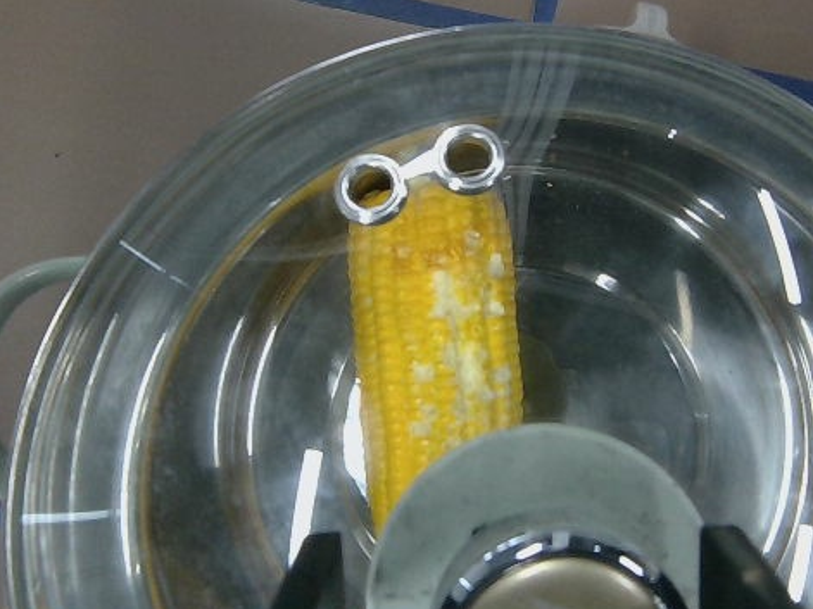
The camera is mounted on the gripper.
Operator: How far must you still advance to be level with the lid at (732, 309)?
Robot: about 10.6 cm
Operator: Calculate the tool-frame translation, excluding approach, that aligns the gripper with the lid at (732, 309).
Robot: right 7.7 cm, then up 3.5 cm
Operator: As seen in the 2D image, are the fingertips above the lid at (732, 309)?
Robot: no
